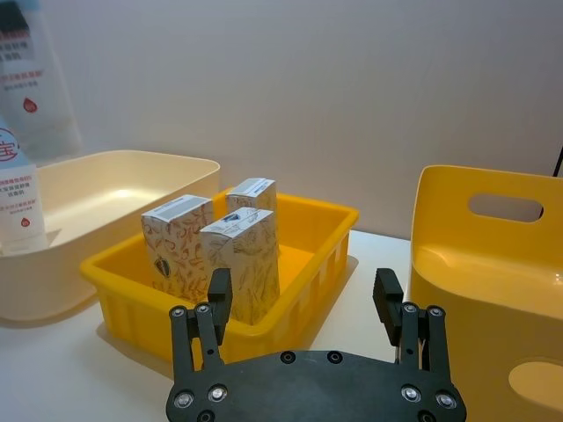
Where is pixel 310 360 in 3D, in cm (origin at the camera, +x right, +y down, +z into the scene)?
(1.0, 5.2, 11.9)

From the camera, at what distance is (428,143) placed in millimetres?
442

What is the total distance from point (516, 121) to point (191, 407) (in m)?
0.45

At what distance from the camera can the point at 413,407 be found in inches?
4.12

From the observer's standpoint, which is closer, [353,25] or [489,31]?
[489,31]

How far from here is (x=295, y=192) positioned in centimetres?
54.2

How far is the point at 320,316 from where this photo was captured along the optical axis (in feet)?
1.13

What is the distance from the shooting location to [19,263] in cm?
28.8

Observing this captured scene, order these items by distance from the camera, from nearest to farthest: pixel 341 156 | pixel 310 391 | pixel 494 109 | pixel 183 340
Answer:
pixel 310 391, pixel 183 340, pixel 494 109, pixel 341 156

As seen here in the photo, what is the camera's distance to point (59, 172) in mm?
542

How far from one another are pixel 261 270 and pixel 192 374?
7.54 inches

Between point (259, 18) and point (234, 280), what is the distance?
369mm

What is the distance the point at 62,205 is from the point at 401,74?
0.54 metres

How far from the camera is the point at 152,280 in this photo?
1.149ft

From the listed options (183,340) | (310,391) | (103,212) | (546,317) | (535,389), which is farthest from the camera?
(103,212)

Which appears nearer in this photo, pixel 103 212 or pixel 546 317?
pixel 546 317

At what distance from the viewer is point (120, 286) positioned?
0.26 m

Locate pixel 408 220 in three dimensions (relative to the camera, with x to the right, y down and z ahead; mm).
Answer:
(178, 13, 489)

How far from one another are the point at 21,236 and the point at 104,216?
5.49 inches

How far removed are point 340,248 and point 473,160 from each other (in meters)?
0.21

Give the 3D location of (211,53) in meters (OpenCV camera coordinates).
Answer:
(-0.106, -0.235, 0.511)

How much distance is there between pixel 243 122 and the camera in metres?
0.53

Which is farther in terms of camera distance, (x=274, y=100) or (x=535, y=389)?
(x=274, y=100)
